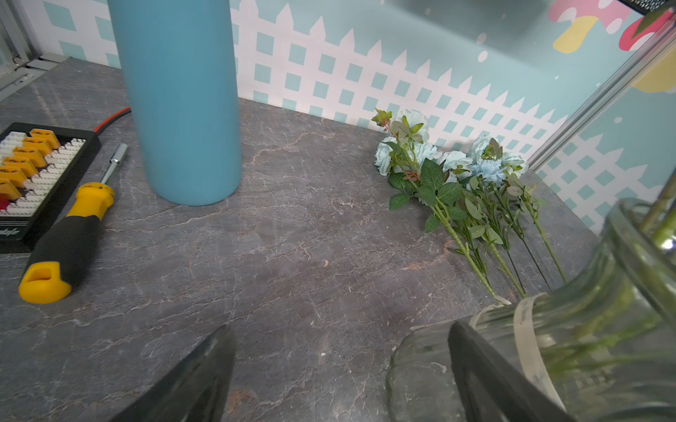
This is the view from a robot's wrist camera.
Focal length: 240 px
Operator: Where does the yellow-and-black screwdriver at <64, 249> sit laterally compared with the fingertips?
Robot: Around 215 mm left.
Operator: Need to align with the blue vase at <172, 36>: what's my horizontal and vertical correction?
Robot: That's 117 mm left and 112 mm up.
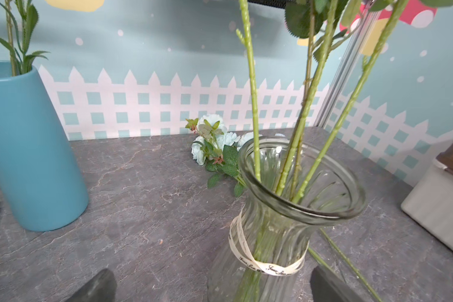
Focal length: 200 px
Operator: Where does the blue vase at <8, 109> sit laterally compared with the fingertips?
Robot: Around 219 mm left.
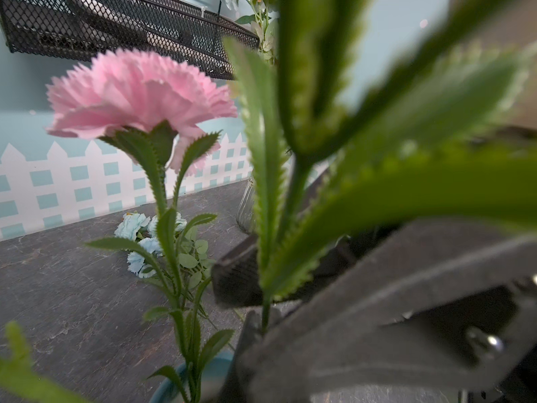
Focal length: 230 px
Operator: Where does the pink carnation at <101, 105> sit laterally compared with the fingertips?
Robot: Around 53 mm left.
